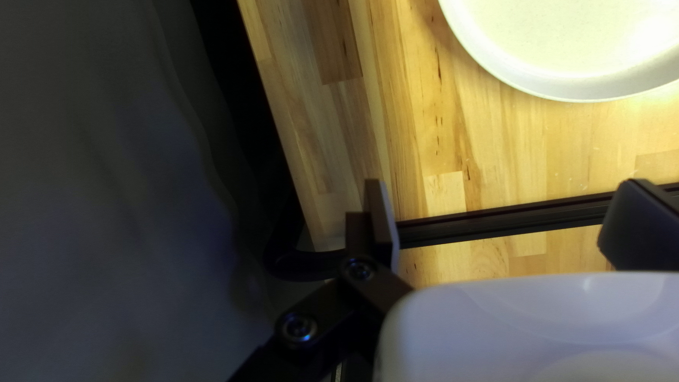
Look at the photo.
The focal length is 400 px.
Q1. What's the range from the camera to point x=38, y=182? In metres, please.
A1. 0.248 metres.

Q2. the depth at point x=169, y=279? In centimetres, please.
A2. 34.6 centimetres.

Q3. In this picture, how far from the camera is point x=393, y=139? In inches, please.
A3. 13.7 inches.

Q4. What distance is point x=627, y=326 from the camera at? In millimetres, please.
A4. 69 millimetres.

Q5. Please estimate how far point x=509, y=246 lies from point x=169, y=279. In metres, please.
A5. 0.319 metres.

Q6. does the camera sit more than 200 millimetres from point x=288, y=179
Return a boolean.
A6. True

